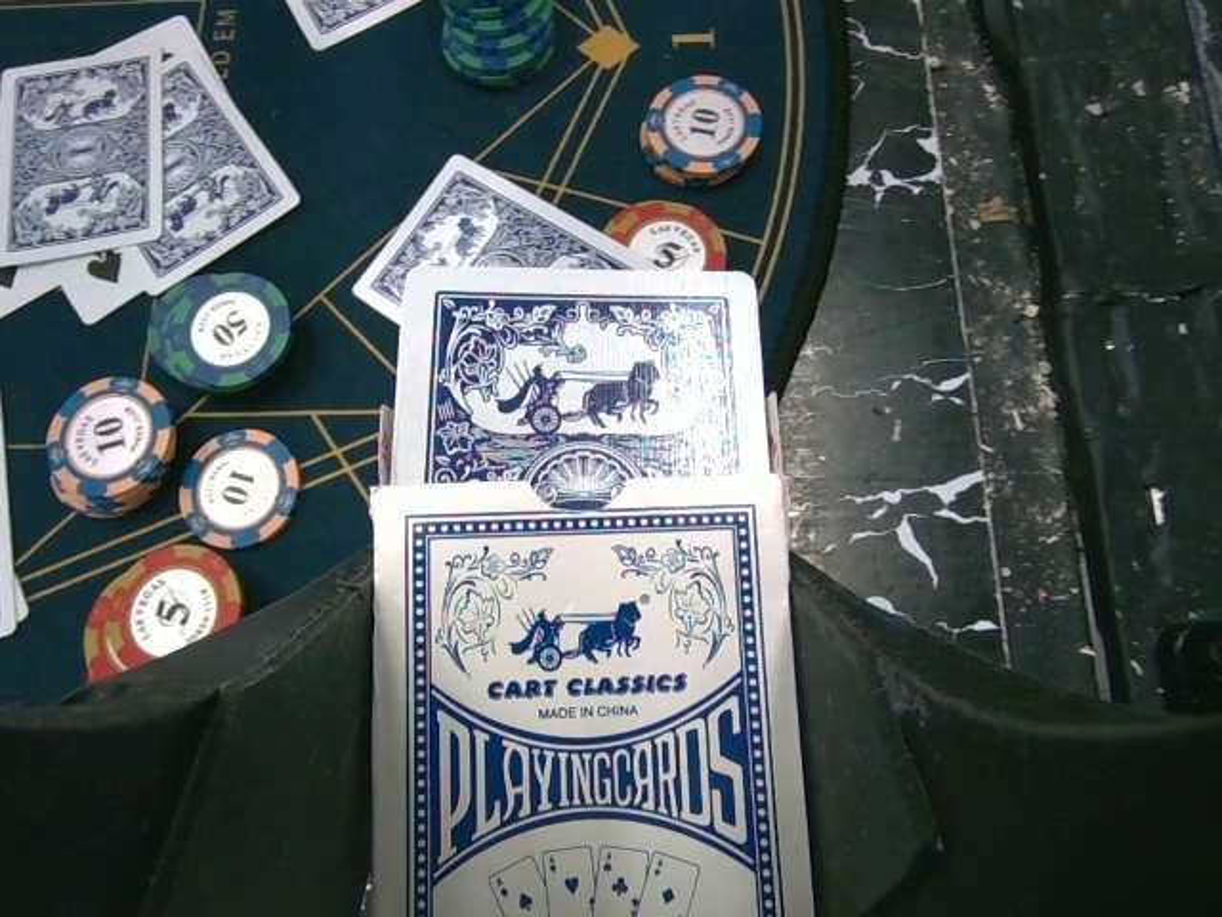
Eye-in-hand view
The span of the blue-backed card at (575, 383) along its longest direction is 6.4 cm.
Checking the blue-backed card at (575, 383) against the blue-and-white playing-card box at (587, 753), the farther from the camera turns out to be the blue-backed card.
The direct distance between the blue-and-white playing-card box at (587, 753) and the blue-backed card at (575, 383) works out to 6.0 cm.
